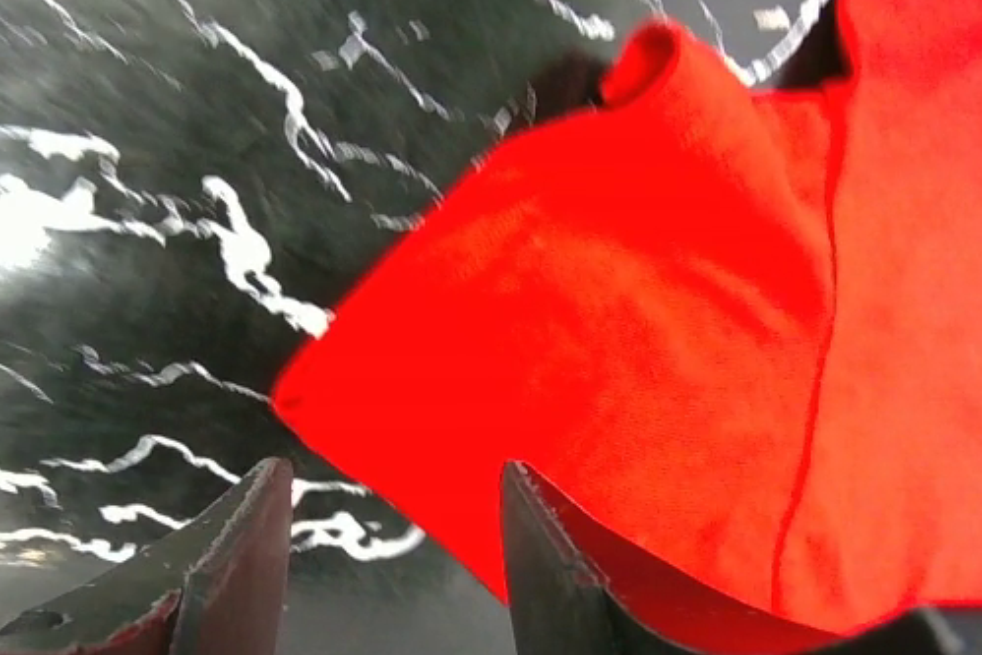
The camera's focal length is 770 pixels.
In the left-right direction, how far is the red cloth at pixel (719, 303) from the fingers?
0.089 metres to the right, more or less.
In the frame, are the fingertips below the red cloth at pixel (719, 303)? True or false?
True.
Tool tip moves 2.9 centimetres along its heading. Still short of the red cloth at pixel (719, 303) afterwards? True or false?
True.
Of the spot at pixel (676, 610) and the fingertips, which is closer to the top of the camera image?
The fingertips are closer to the top edge than the spot at pixel (676, 610).
